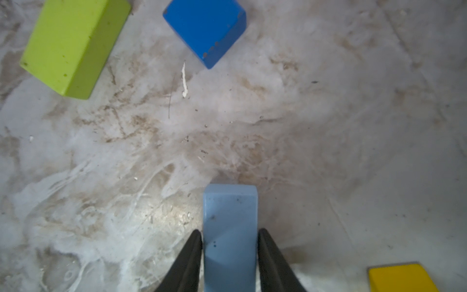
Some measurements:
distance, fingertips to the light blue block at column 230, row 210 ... 0.021 metres
